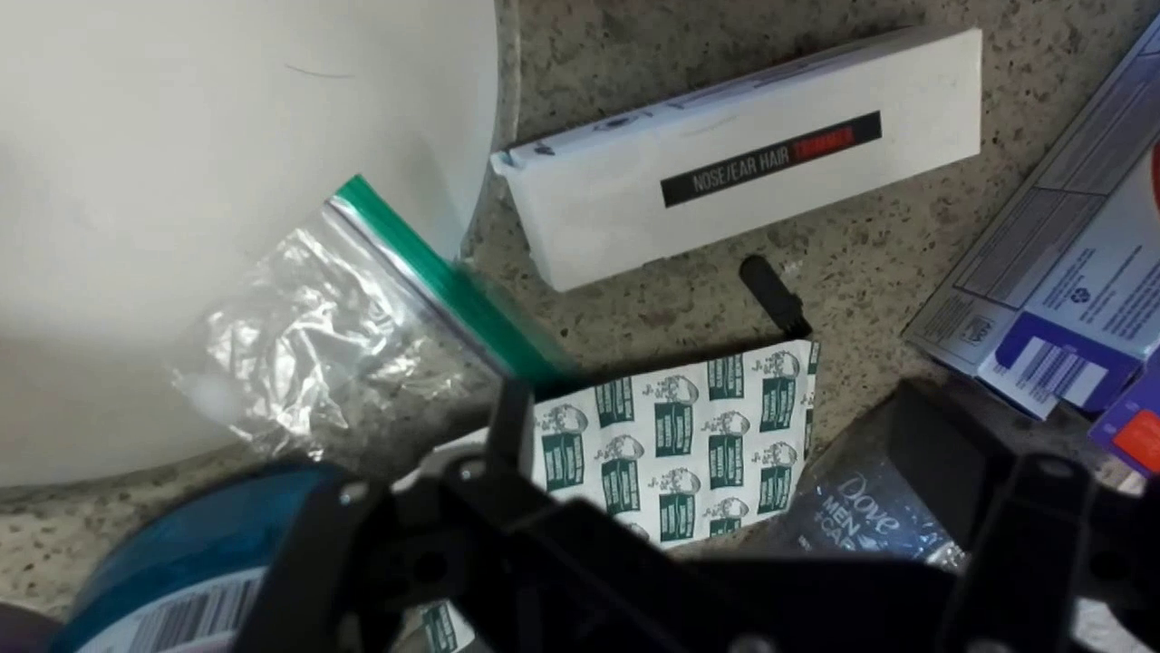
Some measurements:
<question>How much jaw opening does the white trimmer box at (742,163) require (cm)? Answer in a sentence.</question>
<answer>The physical width of the white trimmer box at (742,163) comes out to 4.6 cm.</answer>
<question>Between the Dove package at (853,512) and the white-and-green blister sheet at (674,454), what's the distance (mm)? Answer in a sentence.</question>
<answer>The Dove package at (853,512) and the white-and-green blister sheet at (674,454) are 85 mm apart.</answer>
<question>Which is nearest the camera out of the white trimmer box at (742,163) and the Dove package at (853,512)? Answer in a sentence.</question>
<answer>Out of the white trimmer box at (742,163) and the Dove package at (853,512), closest to the camera is the white trimmer box.</answer>
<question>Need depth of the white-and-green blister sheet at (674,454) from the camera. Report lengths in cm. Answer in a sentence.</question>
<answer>Along the camera's viewing axis, the white-and-green blister sheet at (674,454) is 28.4 cm out.</answer>
